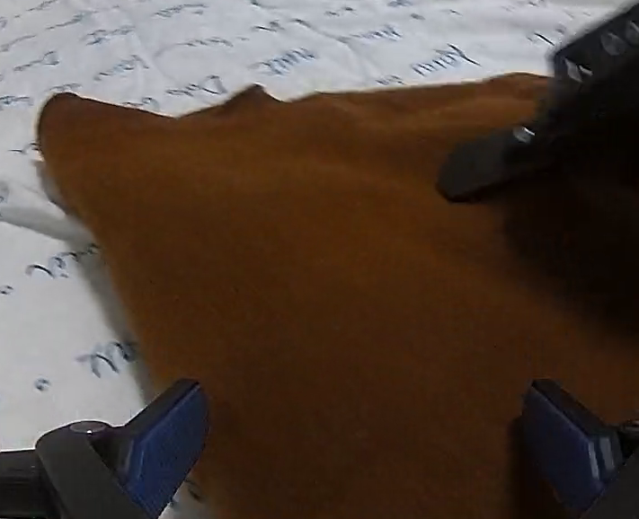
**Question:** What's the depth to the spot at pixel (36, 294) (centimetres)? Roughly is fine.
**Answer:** 26 centimetres

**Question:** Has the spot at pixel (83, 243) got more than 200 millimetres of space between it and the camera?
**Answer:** yes

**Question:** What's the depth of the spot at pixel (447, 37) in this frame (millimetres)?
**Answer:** 408 millimetres

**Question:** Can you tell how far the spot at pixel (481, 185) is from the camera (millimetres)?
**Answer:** 195 millimetres

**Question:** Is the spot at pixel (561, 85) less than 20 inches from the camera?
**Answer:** yes

